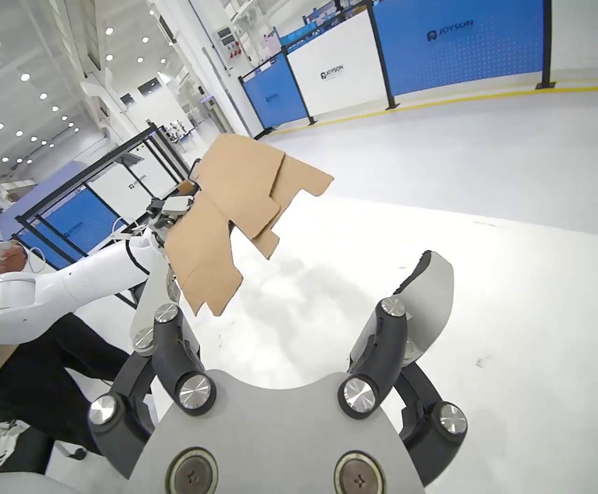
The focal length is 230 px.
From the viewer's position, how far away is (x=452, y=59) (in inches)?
78.52

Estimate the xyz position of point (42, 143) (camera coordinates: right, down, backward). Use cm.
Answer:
(-522.1, -223.3, -461.6)

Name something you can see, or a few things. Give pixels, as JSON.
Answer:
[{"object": "carton", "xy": [233, 221]}]

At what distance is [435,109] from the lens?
219.1 centimetres

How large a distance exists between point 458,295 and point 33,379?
3.318 feet

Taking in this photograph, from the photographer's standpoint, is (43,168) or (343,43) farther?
(43,168)

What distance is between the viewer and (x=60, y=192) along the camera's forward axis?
3.436ft

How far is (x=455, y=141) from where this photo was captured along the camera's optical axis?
1.666 m

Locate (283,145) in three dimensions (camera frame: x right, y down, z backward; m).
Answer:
(-0.034, -1.640, -3.672)

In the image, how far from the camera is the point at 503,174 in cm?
124.2

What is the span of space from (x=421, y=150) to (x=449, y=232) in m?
1.827

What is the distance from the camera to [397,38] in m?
2.167

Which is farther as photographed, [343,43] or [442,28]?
[343,43]

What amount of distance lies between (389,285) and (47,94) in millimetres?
7247

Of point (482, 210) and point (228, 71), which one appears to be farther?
point (228, 71)

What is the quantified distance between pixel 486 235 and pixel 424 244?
89mm

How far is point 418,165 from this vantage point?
1.667m

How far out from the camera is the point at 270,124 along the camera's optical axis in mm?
4277
